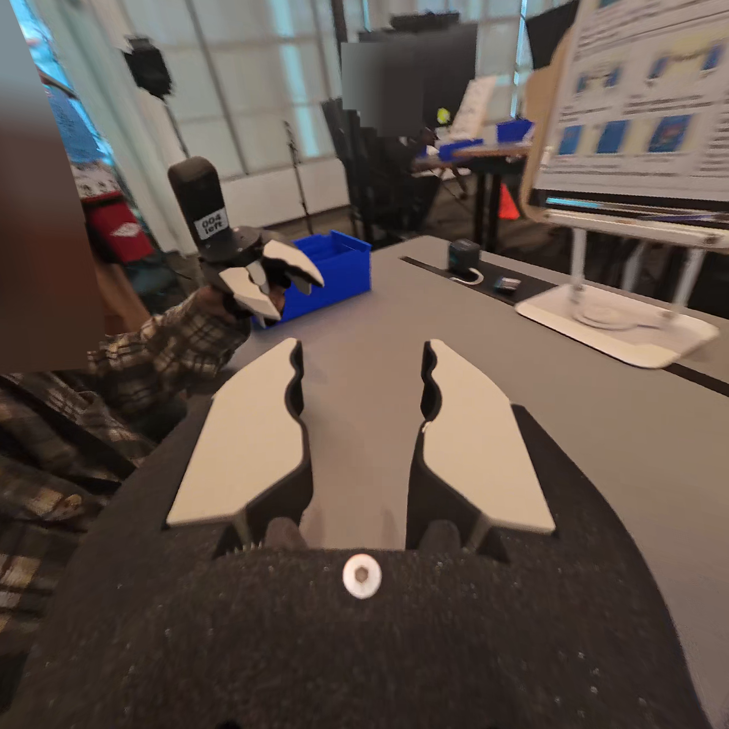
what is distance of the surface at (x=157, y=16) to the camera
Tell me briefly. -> Looks like 340 centimeters.
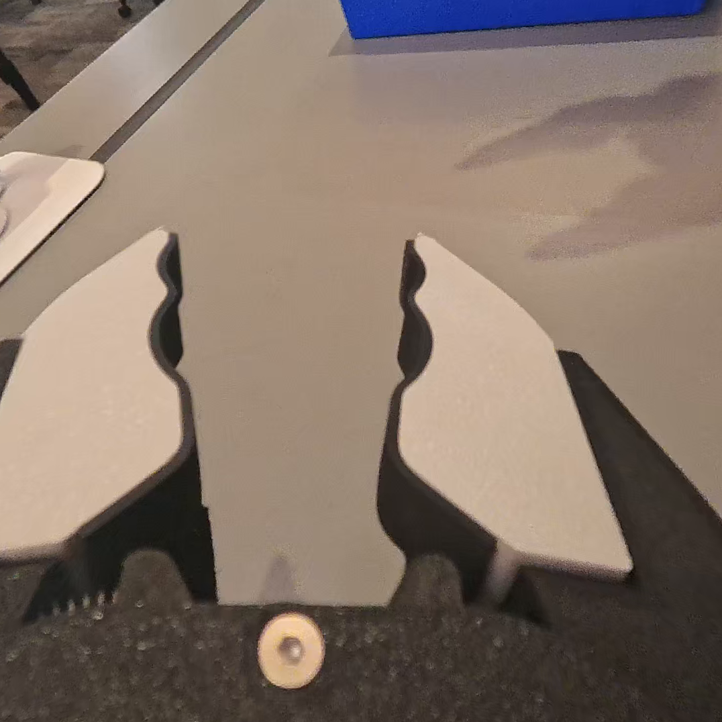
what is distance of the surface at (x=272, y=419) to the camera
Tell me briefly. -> Looks like 26 centimeters.
